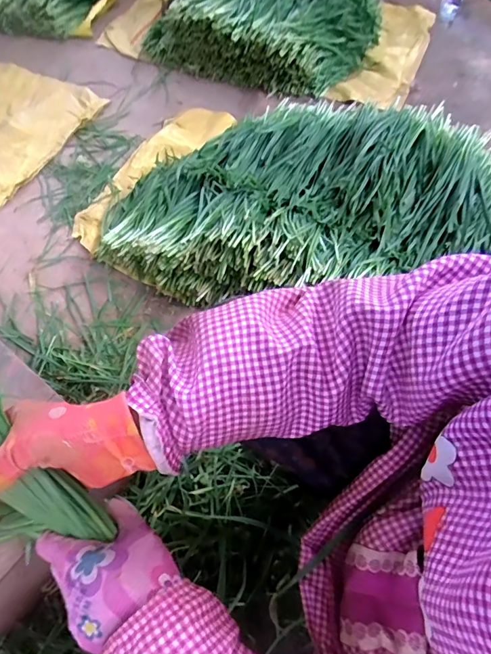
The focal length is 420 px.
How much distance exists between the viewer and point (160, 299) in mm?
892

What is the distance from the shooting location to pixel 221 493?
2.045 feet

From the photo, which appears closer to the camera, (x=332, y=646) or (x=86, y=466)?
(x=86, y=466)

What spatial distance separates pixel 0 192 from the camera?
1053 millimetres

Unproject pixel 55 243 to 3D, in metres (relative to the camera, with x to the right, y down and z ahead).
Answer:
(-0.447, -0.190, 0.978)

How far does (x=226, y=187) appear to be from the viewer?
890mm

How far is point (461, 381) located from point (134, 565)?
0.833 feet

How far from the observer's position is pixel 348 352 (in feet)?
1.029

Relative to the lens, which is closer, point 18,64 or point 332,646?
point 332,646

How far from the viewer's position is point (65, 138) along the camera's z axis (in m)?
1.147

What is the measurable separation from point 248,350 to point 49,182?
39.24 inches

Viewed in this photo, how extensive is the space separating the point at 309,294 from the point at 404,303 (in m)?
0.074

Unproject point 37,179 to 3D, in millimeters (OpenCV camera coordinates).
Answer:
(-535, -372, 1082)

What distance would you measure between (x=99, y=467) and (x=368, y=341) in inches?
8.64

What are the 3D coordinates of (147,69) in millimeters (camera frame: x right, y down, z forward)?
(-300, -764, 1327)

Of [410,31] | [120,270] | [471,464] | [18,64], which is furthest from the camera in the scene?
[410,31]

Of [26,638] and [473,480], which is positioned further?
[26,638]

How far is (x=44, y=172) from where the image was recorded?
109.2 cm

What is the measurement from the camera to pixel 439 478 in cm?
28.9

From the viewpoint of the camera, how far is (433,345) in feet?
0.928

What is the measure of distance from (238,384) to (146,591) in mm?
159

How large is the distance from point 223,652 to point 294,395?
181 mm

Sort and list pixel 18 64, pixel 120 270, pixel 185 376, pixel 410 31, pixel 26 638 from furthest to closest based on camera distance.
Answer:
1. pixel 410 31
2. pixel 18 64
3. pixel 120 270
4. pixel 26 638
5. pixel 185 376
